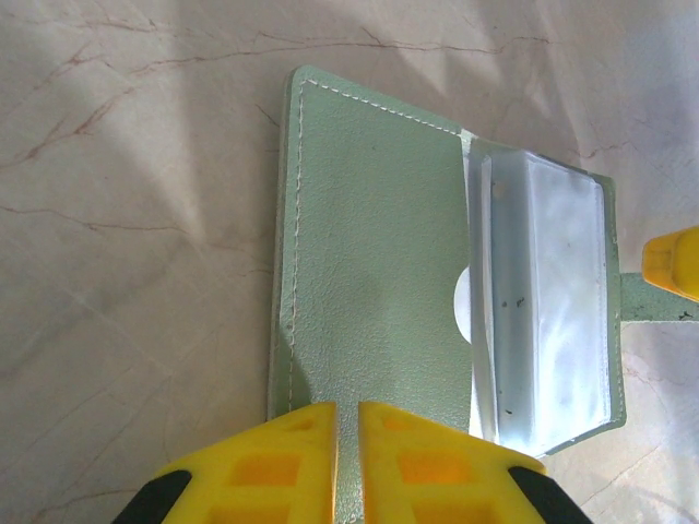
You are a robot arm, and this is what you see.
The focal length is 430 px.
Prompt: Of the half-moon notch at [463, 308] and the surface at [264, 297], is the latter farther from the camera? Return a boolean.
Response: false

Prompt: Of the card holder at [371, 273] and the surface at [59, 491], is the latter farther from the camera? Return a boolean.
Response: false

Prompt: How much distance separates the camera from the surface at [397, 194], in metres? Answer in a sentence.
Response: The surface at [397, 194] has a depth from the camera of 0.116 m.

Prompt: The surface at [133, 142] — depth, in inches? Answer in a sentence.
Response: The surface at [133, 142] has a depth from the camera of 3.1 in.

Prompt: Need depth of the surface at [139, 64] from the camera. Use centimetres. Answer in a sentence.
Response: The camera is separated from the surface at [139, 64] by 8.1 cm.

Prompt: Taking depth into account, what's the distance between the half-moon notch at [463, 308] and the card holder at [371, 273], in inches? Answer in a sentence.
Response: A straight line from the half-moon notch at [463, 308] to the card holder at [371, 273] would be 1.4 in long.

